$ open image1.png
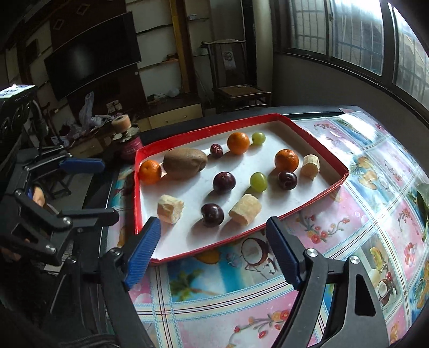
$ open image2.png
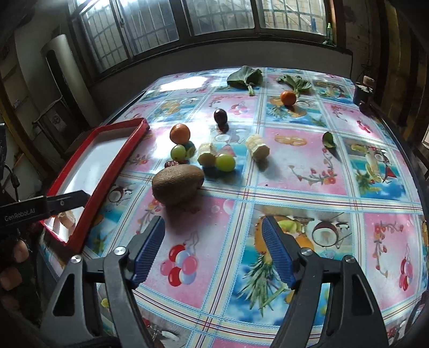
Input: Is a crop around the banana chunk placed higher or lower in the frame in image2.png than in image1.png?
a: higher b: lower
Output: a
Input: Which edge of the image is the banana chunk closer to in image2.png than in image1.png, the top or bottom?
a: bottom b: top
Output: b
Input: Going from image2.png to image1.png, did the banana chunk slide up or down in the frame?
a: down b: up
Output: a
